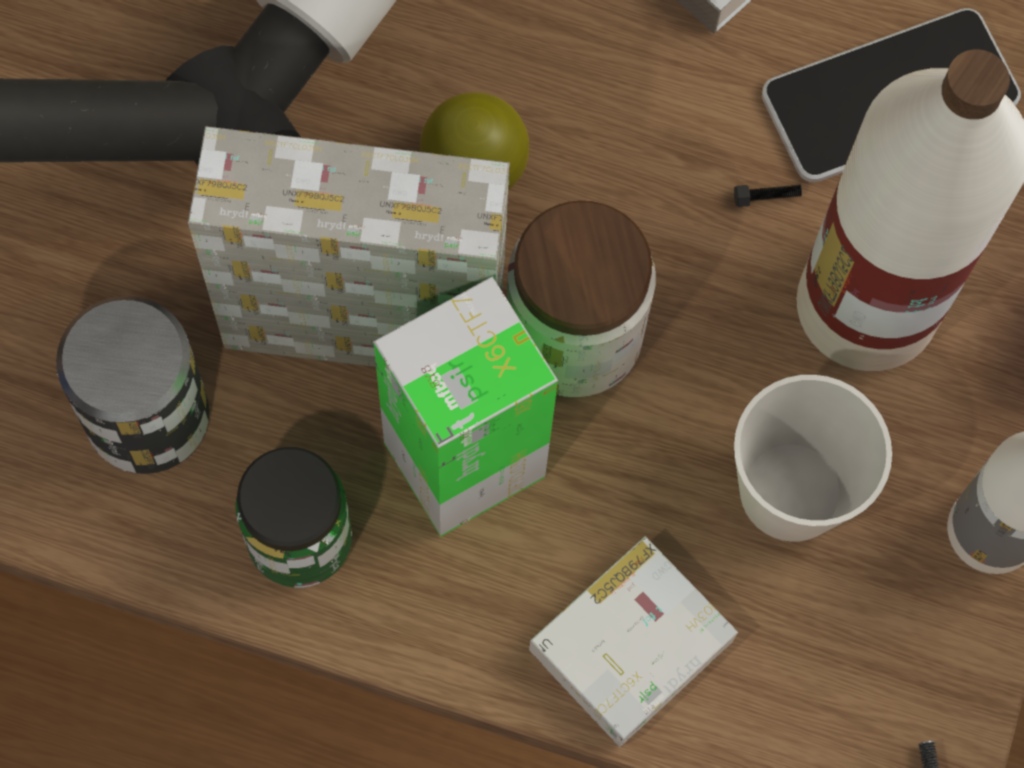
(1) Give me the direct distance from the jar at (294, 517) to the bolt at (764, 193).
Solution: 0.37 metres.
(2) i need the depth for the ball at (478, 131)
Solution: 1.35 metres.
(3) Along the viewing direction, how far away is the bolt at (764, 193)?
Solution: 1.40 metres.
(4) the depth at the spot at (803, 405)?
Solution: 1.31 metres.
(5) what depth is the spot at (815, 289) at
Solution: 1.33 metres.
